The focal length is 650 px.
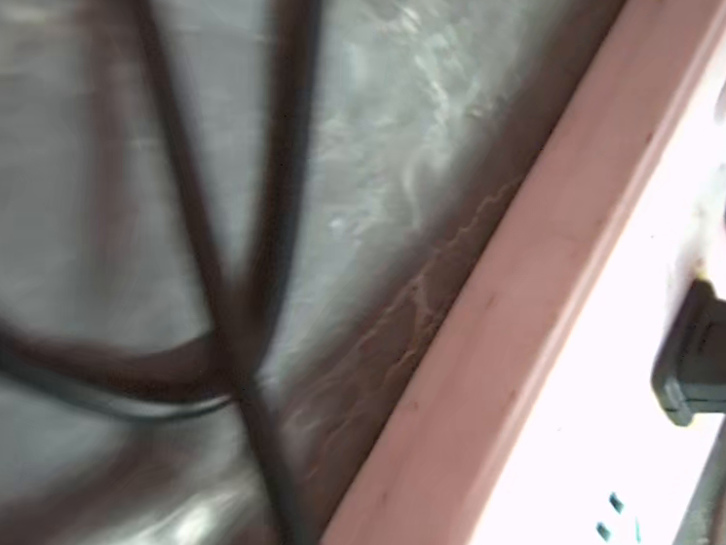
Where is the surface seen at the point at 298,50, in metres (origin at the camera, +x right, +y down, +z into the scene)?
(-0.009, -0.031, 0.106)

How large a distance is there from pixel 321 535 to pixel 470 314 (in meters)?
0.049

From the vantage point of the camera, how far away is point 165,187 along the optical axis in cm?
9.4

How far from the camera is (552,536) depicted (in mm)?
119

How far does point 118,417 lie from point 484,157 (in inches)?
3.28

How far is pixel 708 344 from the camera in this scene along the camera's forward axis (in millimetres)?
136

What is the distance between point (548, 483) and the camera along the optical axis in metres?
0.116

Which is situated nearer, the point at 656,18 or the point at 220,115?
the point at 220,115

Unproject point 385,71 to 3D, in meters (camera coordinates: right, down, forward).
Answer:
(0.004, -0.031, 0.117)

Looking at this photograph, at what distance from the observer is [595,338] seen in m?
0.120

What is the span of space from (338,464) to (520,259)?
0.052m

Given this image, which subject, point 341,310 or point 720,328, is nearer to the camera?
point 341,310

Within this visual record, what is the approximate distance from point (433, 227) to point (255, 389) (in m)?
0.046

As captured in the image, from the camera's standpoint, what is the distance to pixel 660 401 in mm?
139

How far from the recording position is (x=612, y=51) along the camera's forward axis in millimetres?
151

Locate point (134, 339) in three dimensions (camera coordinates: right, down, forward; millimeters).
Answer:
(-31, 9, 93)

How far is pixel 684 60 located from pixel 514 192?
1.64 inches

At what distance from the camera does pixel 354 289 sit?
11.7 cm

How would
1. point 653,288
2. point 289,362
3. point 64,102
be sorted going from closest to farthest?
point 64,102 < point 289,362 < point 653,288

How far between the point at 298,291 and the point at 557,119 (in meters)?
0.077

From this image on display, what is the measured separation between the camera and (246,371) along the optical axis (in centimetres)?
10.3

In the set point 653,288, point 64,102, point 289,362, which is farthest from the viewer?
point 653,288

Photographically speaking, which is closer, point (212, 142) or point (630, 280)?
point (212, 142)
